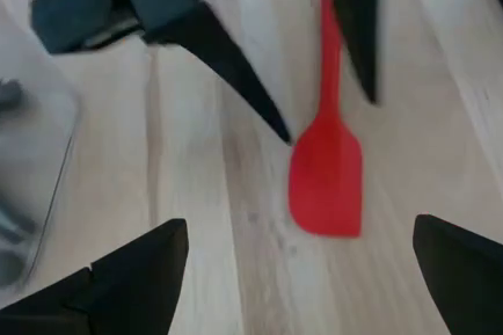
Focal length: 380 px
camera image wise should i go up or down to be aiming at the handle at (329,44)
A. down
B. up
B

How far should I advance the hand so its fingertips are level with the handle at (329,44)?
A. 9.6 cm
B. 14.3 cm
B

Tell me the sideways distance I'd have to cover to line up with the handle at (329,44).
A. left: 3.0 cm
B. right: 3.0 cm
B

